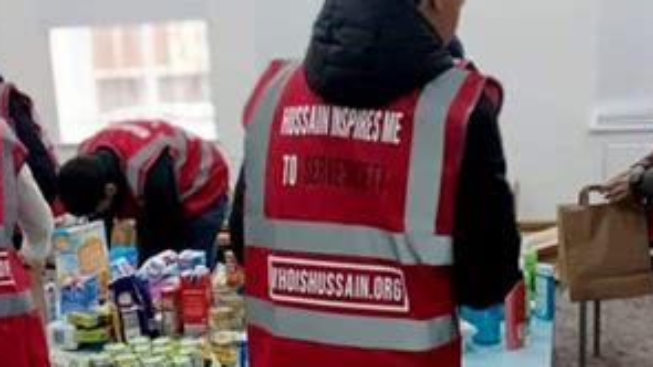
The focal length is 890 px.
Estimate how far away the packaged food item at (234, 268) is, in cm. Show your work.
Edges: (229, 250), (235, 287)
Actual size ≈ 9.5 cm
Apparent size = √((235 - 229)² + (287 - 250)²) = 37 px
Distance from the camera = focal length · actual size / apparent size = 890 · 9.5 / 37 = 228.5 cm
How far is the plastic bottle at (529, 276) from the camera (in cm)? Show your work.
Edges: (530, 240), (526, 310)
Actual size ≈ 17.6 cm
Apparent size = √((530 - 526)² + (310 - 240)²) = 70 px
Distance from the camera = focal length · actual size / apparent size = 890 · 17.6 / 70 = 223.8 cm
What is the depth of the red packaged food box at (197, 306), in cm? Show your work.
Edges: (194, 273), (194, 335)
Actual size ≈ 14.9 cm
Apparent size = 335 - 273 = 62 px
Distance from the camera = focal length · actual size / apparent size = 890 · 14.9 / 62 = 213.9 cm
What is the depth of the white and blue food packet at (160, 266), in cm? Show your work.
Edges: (137, 274), (178, 255)
Actual size ≈ 11.7 cm
Apparent size = √((178 - 137)² + (274 - 255)²) = 45 px
Distance from the camera = focal length · actual size / apparent size = 890 · 11.7 / 45 = 231.4 cm
